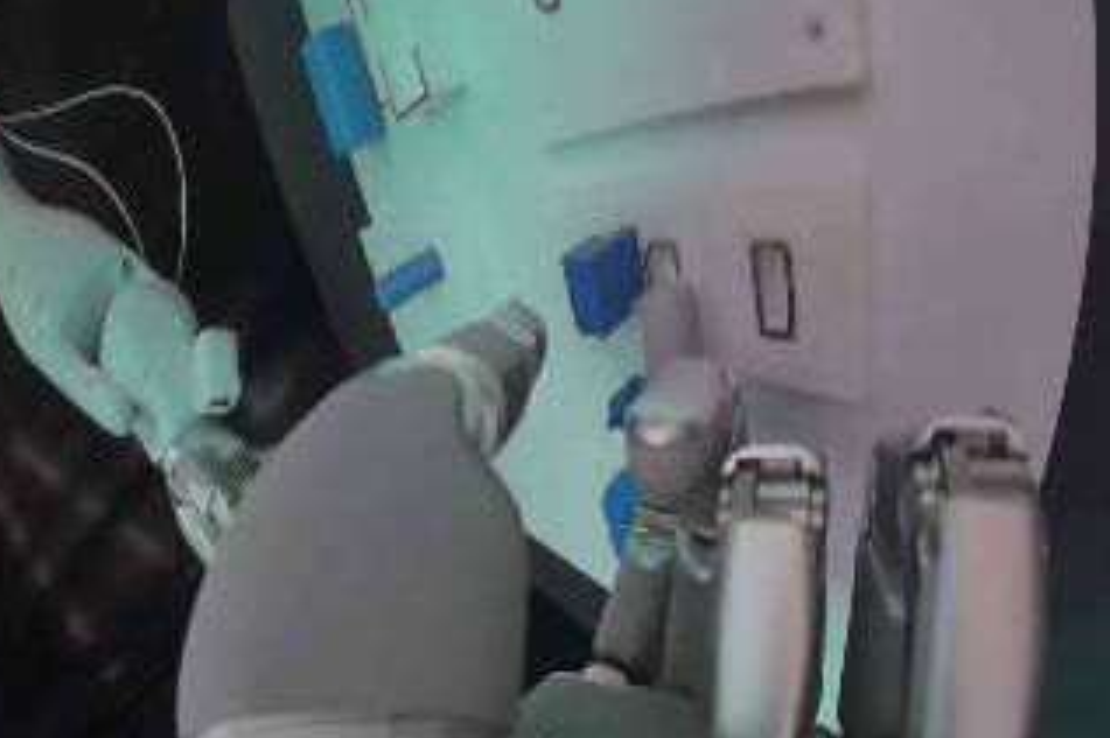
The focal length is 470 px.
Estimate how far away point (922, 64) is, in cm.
7.5
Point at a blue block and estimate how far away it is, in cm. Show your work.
Position in the image: (337, 75)
Edges: (323, 33), (360, 142)
Size in pixels = √((360 − 323)² + (142 − 33)²) = 115 px
True size ≈ 5.7 cm
Depth = focal length × true size / size in pixels = 470 × 5.7 / 115 = 23.3 cm
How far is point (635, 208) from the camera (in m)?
0.146
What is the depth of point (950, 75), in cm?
7.1
